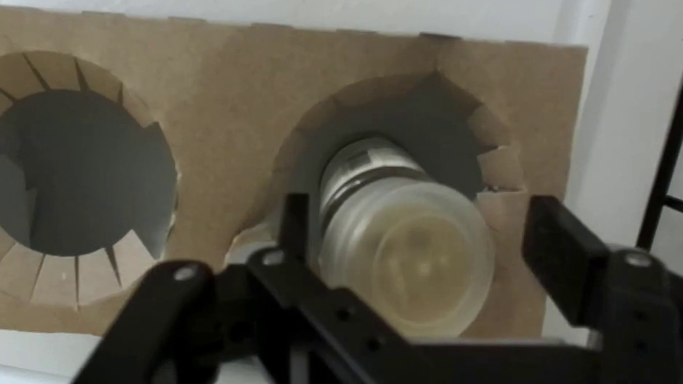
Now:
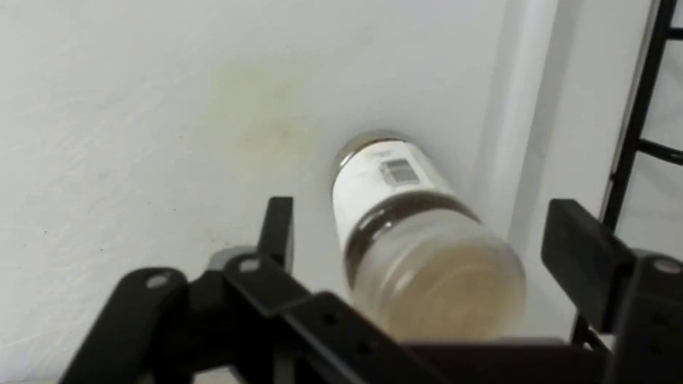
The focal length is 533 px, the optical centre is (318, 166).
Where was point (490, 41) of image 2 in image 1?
out of view
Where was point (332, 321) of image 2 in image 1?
on the gripper
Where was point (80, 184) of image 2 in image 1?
out of view
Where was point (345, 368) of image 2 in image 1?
on the gripper
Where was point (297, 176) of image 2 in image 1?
out of view
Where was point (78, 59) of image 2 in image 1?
out of view
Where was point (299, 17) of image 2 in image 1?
out of view
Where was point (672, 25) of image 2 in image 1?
out of view
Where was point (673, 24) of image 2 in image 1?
out of view
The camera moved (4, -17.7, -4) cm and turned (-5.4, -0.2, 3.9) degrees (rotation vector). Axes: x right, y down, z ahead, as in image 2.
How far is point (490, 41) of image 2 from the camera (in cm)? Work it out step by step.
In image 1: out of view, so can't triangulate
Depth ≈ 22.7 cm
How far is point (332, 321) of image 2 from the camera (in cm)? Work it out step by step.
In image 1: it moves with the camera, so can't triangulate
Depth ≈ 9.2 cm
